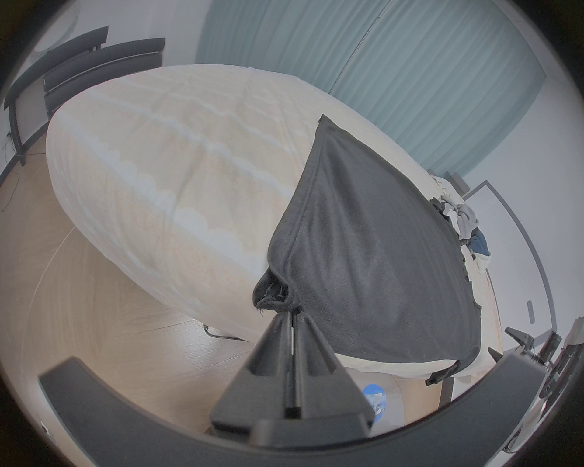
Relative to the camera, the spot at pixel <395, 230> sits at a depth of 20.2 centimetres.
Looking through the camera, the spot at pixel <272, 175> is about 15.0 centimetres away.
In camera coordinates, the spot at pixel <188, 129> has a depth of 13.4 centimetres.
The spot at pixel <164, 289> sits 12.2 centimetres from the camera.
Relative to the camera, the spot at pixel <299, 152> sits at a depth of 19.7 centimetres.
